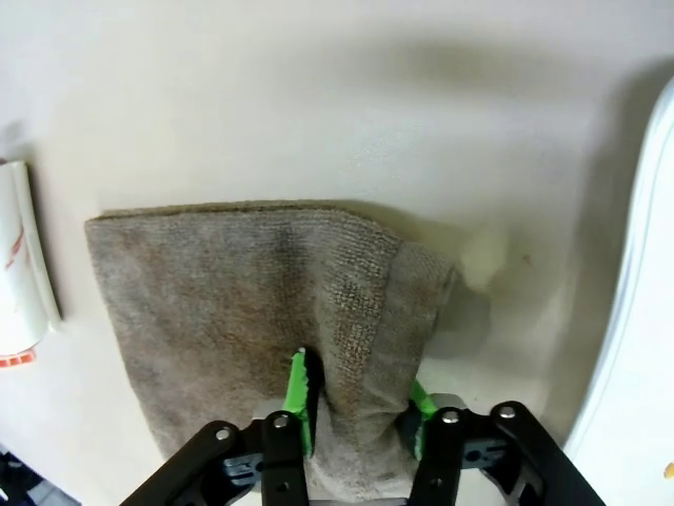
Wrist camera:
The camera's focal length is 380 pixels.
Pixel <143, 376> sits 176 millimeters from the camera.
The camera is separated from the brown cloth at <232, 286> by 145 millimeters.
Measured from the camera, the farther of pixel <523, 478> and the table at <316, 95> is the table at <316, 95>.
